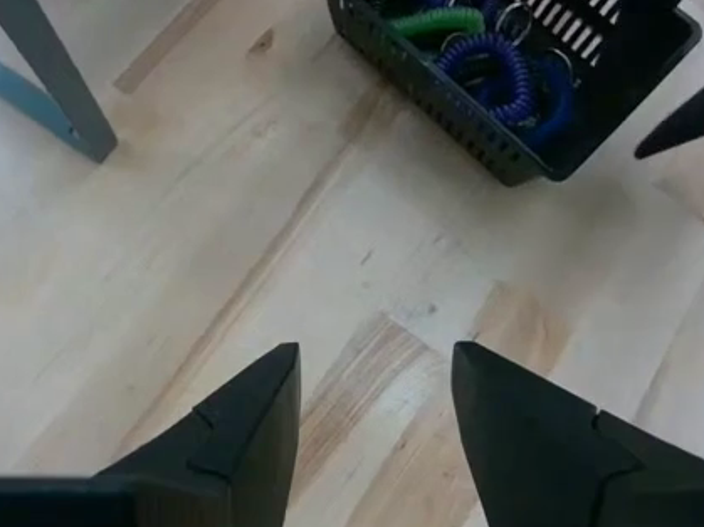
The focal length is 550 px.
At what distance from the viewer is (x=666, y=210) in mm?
289

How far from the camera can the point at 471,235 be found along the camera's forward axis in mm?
275

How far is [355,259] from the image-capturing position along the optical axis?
0.27m

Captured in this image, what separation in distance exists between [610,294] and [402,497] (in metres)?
0.14

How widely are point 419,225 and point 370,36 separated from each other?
96mm

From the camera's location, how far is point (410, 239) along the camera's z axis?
27.1 cm

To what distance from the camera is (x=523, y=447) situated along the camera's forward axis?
77 millimetres

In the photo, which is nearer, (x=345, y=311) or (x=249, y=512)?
(x=249, y=512)

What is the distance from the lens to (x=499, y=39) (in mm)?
268

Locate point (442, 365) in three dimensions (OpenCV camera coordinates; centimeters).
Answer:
(4.2, 4.8, 25.7)

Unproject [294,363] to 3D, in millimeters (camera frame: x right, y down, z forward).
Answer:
(-10, 17, 94)

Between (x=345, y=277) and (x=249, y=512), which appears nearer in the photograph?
(x=249, y=512)

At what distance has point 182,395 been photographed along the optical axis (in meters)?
0.24

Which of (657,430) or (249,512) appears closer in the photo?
(249,512)

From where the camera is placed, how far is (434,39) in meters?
0.28

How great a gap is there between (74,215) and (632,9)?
0.28m

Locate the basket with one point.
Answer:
(526,128)

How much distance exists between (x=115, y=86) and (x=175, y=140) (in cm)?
4.4
